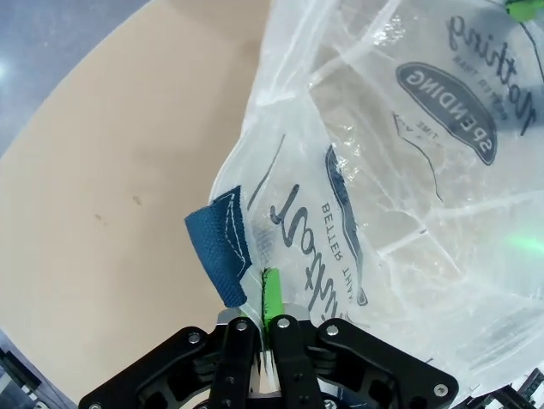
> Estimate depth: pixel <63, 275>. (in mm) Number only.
351
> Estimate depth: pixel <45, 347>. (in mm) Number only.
359
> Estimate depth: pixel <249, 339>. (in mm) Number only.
97
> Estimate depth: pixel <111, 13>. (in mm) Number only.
312
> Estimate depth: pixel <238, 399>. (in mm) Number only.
72
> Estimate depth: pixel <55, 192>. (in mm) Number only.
335
